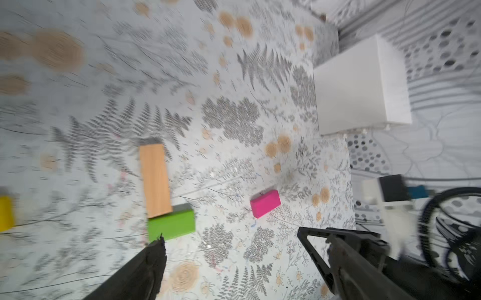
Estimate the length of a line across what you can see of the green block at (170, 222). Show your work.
Actual size ≈ 3.3 cm
Opposite edges: (168, 213), (174, 237)
Size in pixels = √((174 - 168)² + (237 - 213)²) = 25 px
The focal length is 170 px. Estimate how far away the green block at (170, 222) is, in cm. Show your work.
Depth = focal length × actual size / size in pixels = 170 × 3.3 / 25 = 22.4 cm
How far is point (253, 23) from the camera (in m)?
0.346
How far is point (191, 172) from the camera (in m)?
0.262
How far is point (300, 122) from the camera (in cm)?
40.8
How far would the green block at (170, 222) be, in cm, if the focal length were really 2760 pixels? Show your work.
Depth = focal length × actual size / size in pixels = 2760 × 3.3 / 25 = 364.3 cm
